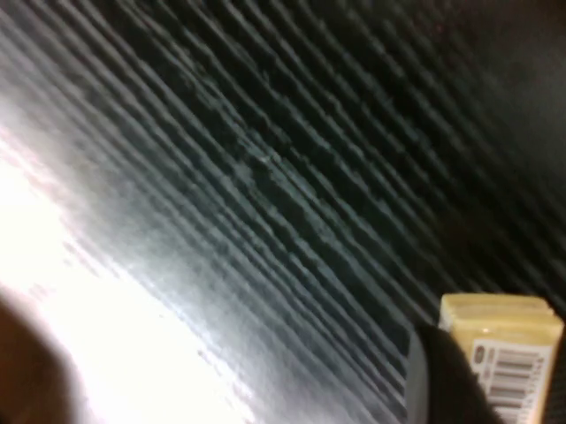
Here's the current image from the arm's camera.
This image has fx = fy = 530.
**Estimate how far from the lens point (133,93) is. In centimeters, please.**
13.8 cm.

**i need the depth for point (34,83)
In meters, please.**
0.139 m.

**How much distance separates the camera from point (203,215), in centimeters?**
14.6 cm.

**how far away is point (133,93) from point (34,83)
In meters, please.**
0.026 m.

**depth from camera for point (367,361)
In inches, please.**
6.2 in.

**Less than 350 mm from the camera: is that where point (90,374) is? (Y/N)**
Y.

